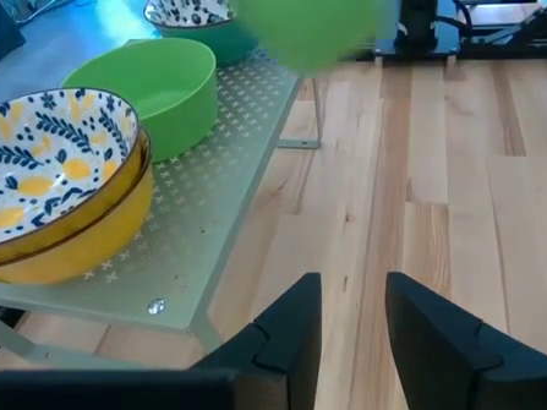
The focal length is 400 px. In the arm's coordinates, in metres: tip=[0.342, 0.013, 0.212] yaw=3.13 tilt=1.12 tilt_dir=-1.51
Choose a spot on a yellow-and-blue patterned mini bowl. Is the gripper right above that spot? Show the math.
Yellow-and-blue patterned mini bowl: at (25, 164)
Where the gripper would land: below the picture
Offset right in the picture ≈ -0.197 m
Offset up in the picture ≈ 0.131 m
Picture right, in the arm's axes = (cos(yaw), sin(yaw)) = (cos(3.13), sin(3.13)) = (-1.000, 0.012)
Picture up, in the arm's axes = (-sin(yaw), cos(yaw)) = (-0.012, -1.000)
Move = offset right * picture right + offset up * picture up = -0.197 * (-1.000, 0.012) + 0.131 * (-0.012, -1.000) = (0.195, -0.133) m
New position = tip + move = (0.342, 0.013) + (0.195, -0.133) = (0.537, -0.120) m
Distance to move = sqrt(0.195^2 + (-0.133)^2) = 0.236 m
Lined up (within 0.02 m)? 0.236 >= 0.02, so no
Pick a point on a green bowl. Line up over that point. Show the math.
Green bowl: at (158, 72)
Where the gripper would land: below the picture
Offset right in the picture ≈ -0.145 m
Offset up in the picture ≈ 0.243 m
Picture right, in the arm's axes = (cos(yaw), sin(yaw)) = (cos(3.13), sin(3.13)) = (-1.000, 0.012)
Picture up, in the arm's axes = (-sin(yaw), cos(yaw)) = (-0.012, -1.000)
Move = offset right * picture right + offset up * picture up = -0.145 * (-1.000, 0.012) + 0.243 * (-0.012, -1.000) = (0.142, -0.245) m
New position = tip + move = (0.342, 0.013) + (0.142, -0.245) = (0.484, -0.232) m
Distance to move = sqrt(0.142^2 + (-0.245)^2) = 0.283 m
Lined up before the move (within 0.02 m)? 0.283 >= 0.02, so no
